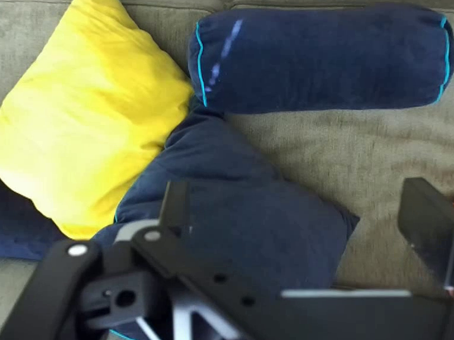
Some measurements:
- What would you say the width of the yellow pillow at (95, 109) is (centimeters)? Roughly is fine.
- 29 centimeters
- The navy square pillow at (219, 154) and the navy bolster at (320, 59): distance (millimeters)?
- 220 millimeters
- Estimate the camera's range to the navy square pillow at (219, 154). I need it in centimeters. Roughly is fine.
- 72 centimeters
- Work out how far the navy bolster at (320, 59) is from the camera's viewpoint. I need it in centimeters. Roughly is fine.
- 68 centimeters
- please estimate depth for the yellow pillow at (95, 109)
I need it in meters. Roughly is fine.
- 0.73 meters
